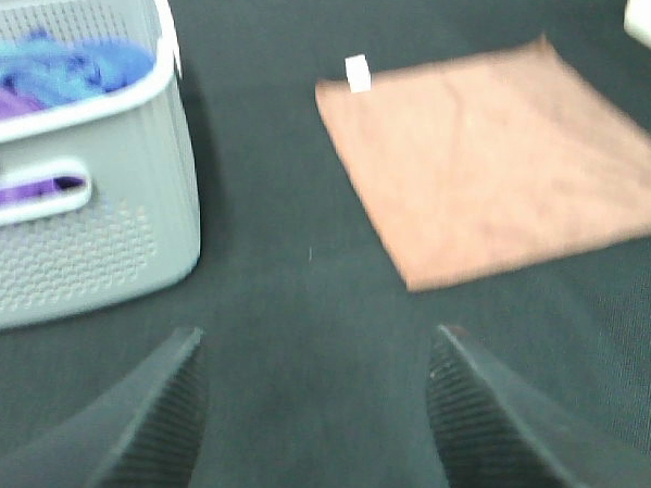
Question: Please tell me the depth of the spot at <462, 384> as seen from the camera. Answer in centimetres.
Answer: 10.0 cm

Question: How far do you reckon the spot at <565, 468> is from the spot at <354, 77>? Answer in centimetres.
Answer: 69.2 cm

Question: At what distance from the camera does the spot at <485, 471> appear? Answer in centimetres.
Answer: 9.1 cm

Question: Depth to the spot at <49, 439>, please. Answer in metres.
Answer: 0.075 m

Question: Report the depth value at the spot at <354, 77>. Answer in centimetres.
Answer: 71.4 cm

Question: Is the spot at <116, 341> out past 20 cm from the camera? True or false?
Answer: true

